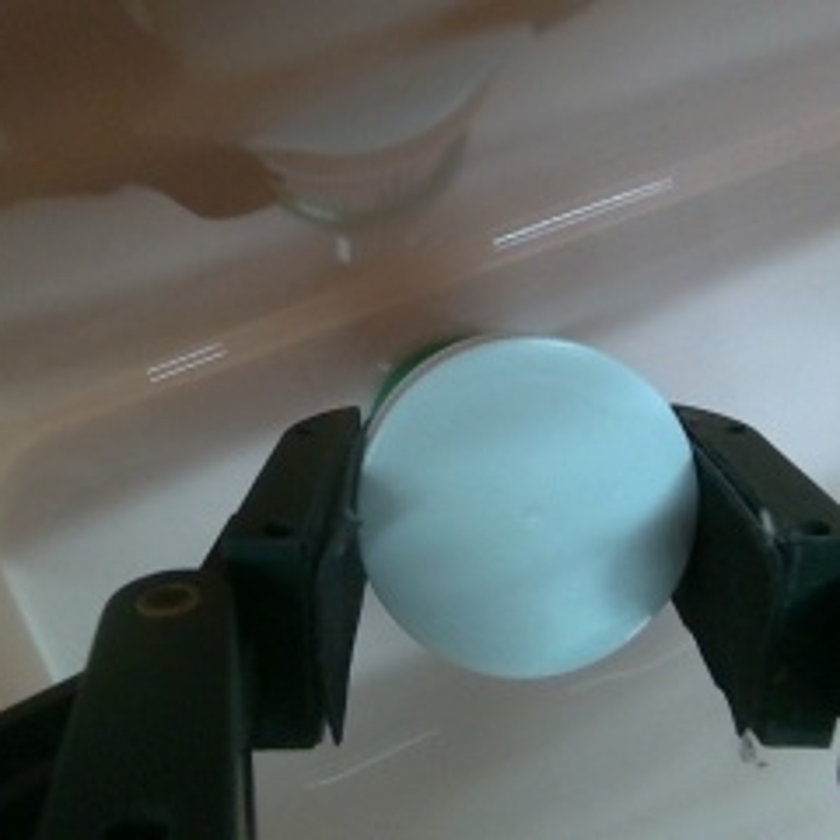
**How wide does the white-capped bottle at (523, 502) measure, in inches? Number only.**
1.6

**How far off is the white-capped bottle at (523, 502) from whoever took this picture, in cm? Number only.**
8.9

